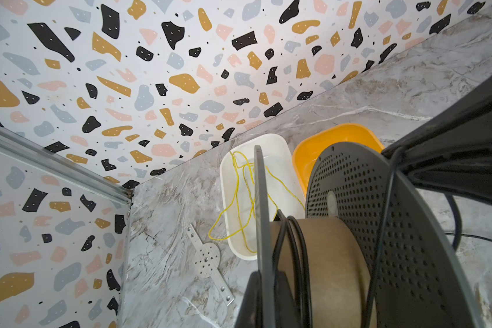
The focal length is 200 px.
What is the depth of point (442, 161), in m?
0.08
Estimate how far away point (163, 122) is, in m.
0.50
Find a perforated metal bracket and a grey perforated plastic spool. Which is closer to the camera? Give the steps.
Perforated metal bracket: pixel (207, 254), depth: about 42.7 cm
Grey perforated plastic spool: pixel (425, 301), depth: about 7.5 cm
Depths: 7.5 < 42.7
Closer: grey perforated plastic spool
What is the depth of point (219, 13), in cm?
37.3
